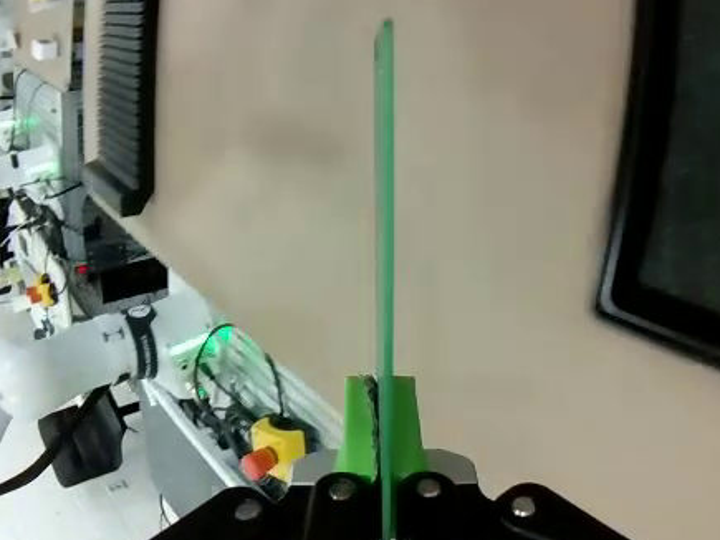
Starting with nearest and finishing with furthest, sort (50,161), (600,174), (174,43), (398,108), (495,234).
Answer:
(600,174) < (495,234) < (398,108) < (174,43) < (50,161)

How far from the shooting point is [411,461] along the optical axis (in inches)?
4.59

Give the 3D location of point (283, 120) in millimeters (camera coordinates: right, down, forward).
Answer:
(-65, -128, 498)

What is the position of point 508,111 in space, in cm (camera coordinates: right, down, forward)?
(8.6, -9.1, 32.9)

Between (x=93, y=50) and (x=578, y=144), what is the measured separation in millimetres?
813

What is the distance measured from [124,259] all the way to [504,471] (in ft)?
6.626

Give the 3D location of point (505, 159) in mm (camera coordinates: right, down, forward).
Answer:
(85, -64, 338)

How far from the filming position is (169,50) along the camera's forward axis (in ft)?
2.117

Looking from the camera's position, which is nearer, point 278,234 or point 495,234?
point 495,234

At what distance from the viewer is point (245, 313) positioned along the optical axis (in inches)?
24.25

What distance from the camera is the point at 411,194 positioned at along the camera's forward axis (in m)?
0.402

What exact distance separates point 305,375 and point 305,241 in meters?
0.130

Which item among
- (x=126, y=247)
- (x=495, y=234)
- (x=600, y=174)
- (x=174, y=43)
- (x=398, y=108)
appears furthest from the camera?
(x=126, y=247)

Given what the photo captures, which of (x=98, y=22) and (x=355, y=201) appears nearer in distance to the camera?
(x=355, y=201)

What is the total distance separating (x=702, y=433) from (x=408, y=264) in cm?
22.7

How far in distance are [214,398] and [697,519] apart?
88.8 cm

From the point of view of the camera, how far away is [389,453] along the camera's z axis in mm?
119

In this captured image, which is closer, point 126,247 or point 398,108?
point 398,108

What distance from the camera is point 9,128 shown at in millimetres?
2379

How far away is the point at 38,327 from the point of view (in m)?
2.397

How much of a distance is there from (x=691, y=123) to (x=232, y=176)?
0.446 m

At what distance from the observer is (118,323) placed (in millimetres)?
932

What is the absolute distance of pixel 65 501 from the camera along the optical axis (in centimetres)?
287.3
